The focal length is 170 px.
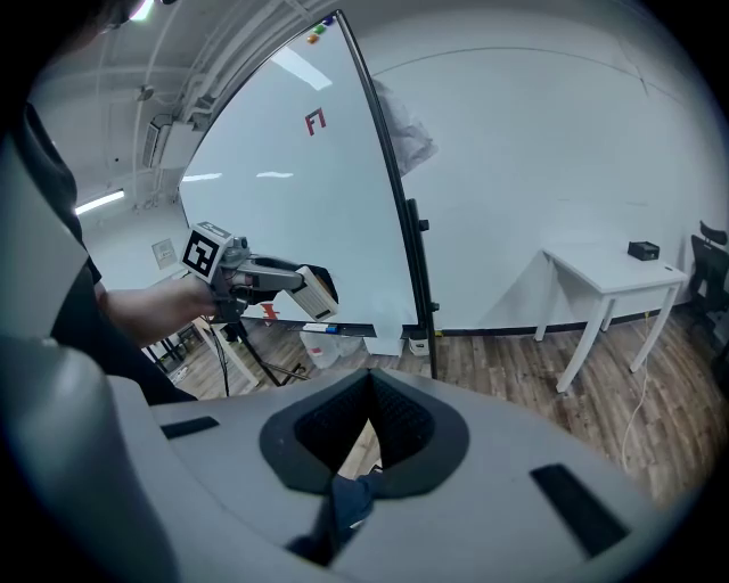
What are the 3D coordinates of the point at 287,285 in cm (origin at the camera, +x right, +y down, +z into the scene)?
(-12.7, -0.5, 25.7)

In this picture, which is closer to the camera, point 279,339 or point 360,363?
point 360,363

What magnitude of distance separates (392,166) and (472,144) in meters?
0.994

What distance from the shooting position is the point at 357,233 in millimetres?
402

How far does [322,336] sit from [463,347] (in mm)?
1224

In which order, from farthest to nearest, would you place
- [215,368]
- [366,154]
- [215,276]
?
[215,368], [366,154], [215,276]

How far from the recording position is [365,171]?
327 mm

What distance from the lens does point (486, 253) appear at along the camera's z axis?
105.3cm

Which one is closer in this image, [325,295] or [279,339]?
[325,295]

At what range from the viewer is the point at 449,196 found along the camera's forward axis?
0.982 metres

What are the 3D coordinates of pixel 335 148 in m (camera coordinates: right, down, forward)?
(-0.073, -0.314, 0.321)

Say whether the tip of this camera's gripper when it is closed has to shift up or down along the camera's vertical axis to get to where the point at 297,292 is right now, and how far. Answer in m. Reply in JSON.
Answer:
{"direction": "up", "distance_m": 0.047}

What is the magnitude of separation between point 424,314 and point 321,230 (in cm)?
34.7

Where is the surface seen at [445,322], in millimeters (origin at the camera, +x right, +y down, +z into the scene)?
(686, 303, 1429)

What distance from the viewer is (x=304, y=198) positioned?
40.4 centimetres

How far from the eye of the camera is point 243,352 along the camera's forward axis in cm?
204.4

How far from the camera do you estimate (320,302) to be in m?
0.301

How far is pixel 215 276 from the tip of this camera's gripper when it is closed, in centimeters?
24.1

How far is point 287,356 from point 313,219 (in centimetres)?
188.4

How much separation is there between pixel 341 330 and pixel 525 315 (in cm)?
149.5

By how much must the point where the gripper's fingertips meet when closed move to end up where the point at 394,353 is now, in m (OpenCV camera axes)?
(0.245, 0.532, 1.375)

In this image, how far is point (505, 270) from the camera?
3.441ft

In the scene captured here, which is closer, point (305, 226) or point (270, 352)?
point (305, 226)

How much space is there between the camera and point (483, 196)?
901 mm

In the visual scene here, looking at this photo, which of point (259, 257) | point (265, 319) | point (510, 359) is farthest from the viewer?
point (510, 359)

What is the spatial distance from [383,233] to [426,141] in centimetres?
22.5

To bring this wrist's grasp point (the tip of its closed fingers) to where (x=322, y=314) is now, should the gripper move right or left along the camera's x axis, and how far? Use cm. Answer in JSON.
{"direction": "left", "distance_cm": 7.8}
